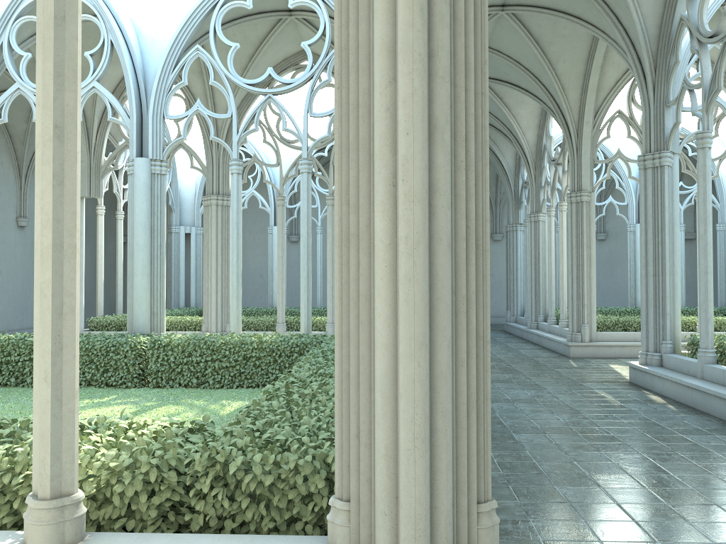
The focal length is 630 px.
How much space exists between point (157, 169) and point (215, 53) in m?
2.36

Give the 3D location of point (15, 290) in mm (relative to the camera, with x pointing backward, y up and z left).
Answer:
(-20882, -600, 11526)

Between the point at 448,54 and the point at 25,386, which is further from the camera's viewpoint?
the point at 25,386

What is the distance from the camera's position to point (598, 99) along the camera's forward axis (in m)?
15.3

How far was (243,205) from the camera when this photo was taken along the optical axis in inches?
1140

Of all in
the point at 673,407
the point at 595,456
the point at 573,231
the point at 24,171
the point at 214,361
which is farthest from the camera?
the point at 24,171

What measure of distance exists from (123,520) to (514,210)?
21.8m

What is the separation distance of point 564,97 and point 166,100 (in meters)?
9.31

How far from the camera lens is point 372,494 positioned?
2706 mm

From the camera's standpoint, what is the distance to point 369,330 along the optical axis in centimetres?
275

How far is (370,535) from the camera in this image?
2.73 meters

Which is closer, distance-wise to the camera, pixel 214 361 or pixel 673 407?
pixel 673 407

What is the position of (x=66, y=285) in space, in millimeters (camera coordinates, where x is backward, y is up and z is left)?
(-2915, -64, 1373)

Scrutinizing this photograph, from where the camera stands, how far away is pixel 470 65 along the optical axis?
2.79 m

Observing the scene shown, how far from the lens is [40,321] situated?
286 cm

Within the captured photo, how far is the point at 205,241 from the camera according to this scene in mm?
16153

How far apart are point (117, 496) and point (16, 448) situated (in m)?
0.82

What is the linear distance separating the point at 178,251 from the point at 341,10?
22.4 meters

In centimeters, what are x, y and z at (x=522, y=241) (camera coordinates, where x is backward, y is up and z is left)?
(-2359, 116, -597)

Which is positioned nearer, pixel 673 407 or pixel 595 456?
pixel 595 456

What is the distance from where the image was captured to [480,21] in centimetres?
283

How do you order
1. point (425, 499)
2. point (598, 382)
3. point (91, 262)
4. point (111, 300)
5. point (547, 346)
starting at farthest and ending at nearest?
point (111, 300) > point (91, 262) > point (547, 346) > point (598, 382) > point (425, 499)

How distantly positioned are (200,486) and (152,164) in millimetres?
9248
